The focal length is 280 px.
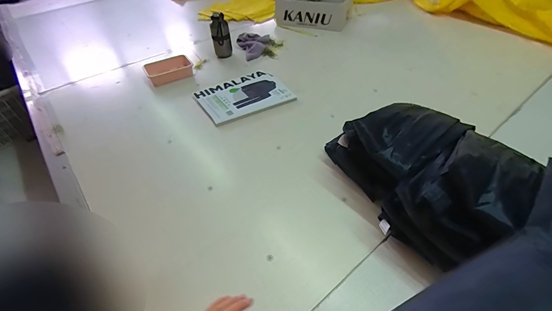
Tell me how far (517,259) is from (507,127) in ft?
2.499

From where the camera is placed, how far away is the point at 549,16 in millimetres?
1148

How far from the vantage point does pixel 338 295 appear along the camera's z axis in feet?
1.657

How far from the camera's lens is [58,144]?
84.0 centimetres

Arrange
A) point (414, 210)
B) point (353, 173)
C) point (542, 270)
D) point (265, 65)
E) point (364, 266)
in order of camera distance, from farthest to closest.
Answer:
1. point (265, 65)
2. point (353, 173)
3. point (364, 266)
4. point (414, 210)
5. point (542, 270)

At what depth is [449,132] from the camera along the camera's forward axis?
0.606m

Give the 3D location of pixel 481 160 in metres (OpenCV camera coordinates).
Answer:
(0.338, 0.009, 0.461)

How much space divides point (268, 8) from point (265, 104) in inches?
42.19

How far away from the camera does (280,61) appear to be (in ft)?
3.925

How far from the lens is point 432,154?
557 mm

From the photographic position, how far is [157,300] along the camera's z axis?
1.745 ft

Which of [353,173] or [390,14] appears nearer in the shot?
[353,173]

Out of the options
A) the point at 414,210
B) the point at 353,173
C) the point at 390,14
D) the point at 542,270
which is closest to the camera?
the point at 542,270

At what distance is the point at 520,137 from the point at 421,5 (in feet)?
3.542

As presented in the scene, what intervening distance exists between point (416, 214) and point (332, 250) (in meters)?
0.182

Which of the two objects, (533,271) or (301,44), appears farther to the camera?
(301,44)

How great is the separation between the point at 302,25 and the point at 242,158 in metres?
1.008

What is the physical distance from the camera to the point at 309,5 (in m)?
1.432

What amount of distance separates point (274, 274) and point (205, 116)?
53.2 centimetres

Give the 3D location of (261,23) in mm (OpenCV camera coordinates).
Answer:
(-81, -725, 1570)

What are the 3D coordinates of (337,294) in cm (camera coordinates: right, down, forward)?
(11.3, 25.2, 50.7)

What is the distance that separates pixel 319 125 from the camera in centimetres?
86.4

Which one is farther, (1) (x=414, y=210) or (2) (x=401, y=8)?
(2) (x=401, y=8)
